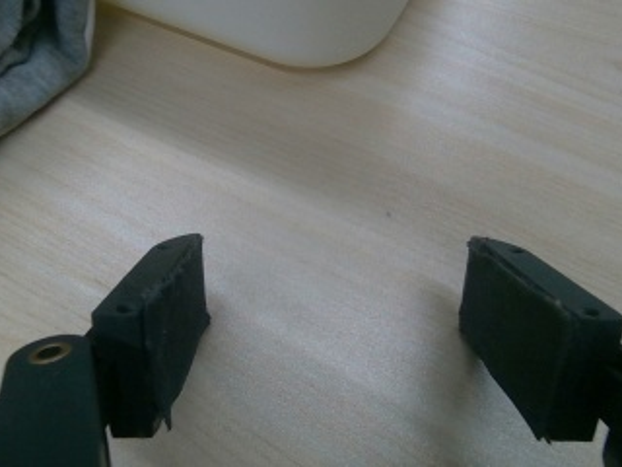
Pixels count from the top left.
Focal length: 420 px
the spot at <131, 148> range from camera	5.1 in
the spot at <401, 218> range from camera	4.8 in
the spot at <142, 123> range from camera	5.3 in
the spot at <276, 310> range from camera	4.2 in
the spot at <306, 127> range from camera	5.4 in
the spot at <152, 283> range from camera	2.7 in
